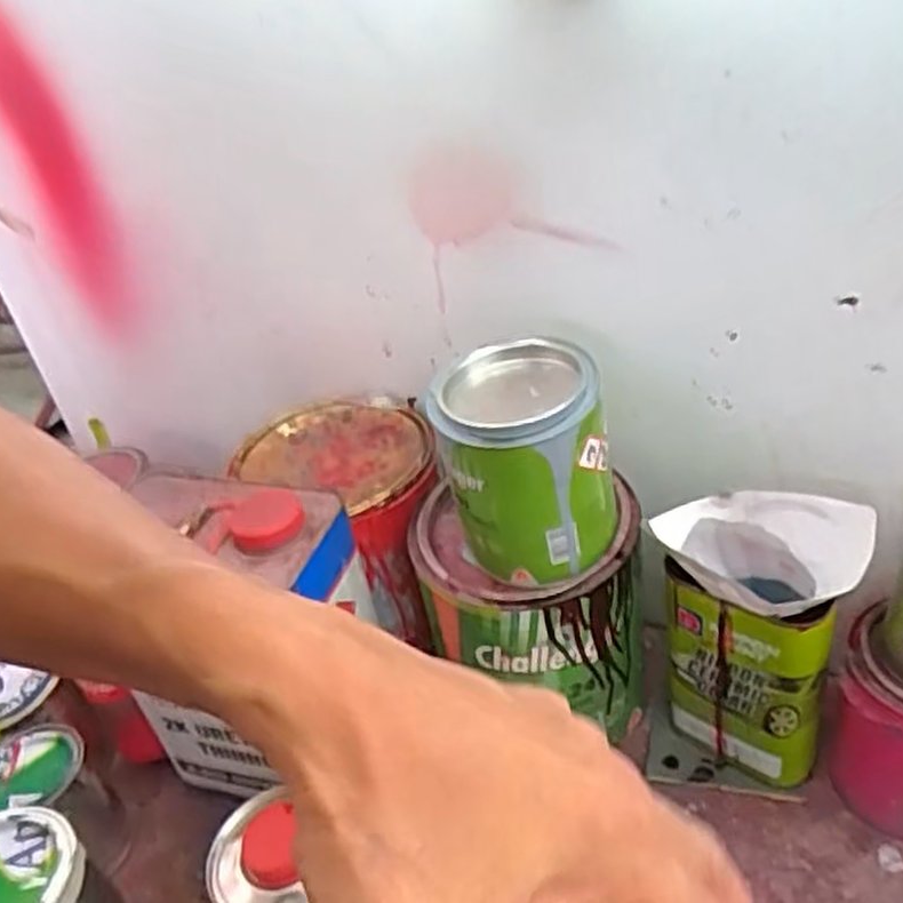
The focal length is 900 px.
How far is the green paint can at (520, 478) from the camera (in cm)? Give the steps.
Edge pixels: (526, 337), (526, 588)
Real span ≈ 16.5 cm
Span in the image = 588 − 337 = 251 px
Distance from the camera = focal length × real span ÷ span in the image = 900 × 16.5 ÷ 251 = 59.2 cm
